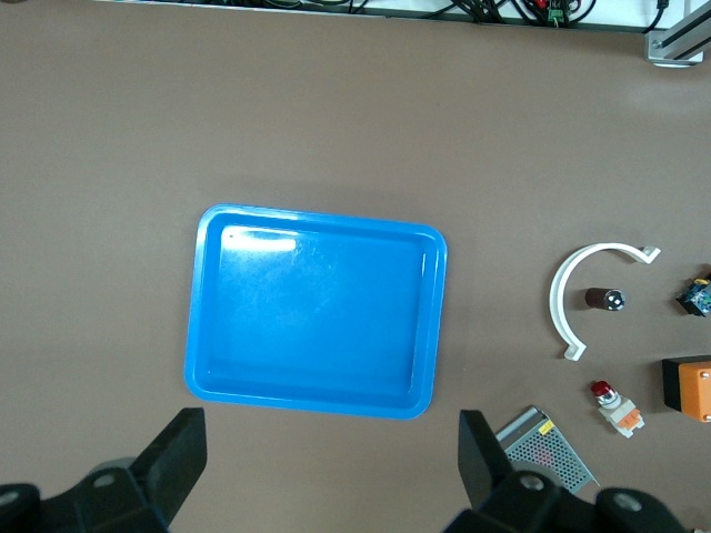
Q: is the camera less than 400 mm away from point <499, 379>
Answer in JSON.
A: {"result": false}
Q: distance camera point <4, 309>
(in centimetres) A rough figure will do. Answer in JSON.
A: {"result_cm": 59}
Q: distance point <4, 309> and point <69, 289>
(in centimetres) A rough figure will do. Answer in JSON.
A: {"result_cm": 9}
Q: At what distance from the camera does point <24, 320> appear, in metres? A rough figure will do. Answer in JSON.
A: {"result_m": 0.59}
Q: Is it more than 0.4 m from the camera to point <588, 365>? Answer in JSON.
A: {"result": true}
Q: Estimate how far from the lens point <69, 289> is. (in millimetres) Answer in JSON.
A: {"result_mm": 593}
